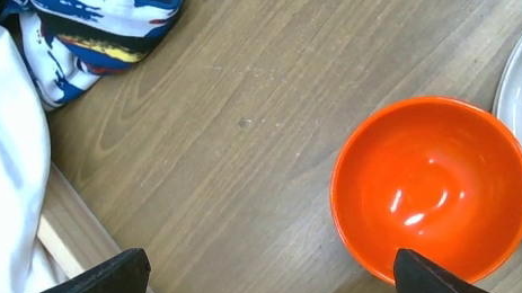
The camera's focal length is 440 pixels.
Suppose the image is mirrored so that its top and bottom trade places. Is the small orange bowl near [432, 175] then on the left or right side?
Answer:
right
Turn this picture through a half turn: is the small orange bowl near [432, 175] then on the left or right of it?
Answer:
left
